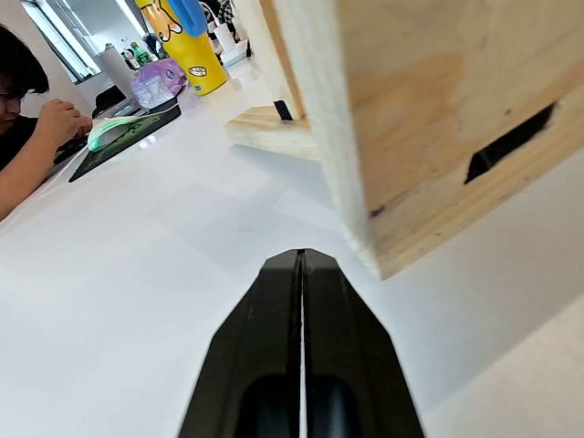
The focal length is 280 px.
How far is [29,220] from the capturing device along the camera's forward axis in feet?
1.442

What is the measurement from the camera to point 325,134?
0.280 feet

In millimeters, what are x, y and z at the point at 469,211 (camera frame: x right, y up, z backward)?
(72, 12, -116)

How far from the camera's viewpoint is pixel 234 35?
2.250 ft

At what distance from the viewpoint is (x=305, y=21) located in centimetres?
6.9

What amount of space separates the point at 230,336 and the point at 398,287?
76 millimetres

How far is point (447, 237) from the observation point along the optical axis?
12.0 centimetres

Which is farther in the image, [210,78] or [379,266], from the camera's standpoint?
[210,78]

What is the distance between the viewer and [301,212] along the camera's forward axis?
17.0 cm

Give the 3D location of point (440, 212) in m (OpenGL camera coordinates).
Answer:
(0.057, 0.011, -0.111)

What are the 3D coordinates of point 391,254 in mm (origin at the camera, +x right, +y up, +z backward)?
(38, -6, -113)

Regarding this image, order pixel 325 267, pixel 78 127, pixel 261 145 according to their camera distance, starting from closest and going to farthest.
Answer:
pixel 325 267, pixel 261 145, pixel 78 127

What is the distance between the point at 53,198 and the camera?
47.1cm

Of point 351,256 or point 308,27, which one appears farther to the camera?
point 351,256

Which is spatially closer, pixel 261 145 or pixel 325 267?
pixel 325 267

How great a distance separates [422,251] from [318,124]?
71 millimetres

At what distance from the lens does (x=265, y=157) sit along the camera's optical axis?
0.805 feet

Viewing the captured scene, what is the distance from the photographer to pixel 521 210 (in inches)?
4.50

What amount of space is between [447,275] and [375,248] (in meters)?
0.030

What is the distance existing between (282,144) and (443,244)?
150mm

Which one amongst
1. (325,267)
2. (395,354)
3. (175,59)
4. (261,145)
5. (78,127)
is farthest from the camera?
(78,127)

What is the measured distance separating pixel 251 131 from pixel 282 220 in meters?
0.122
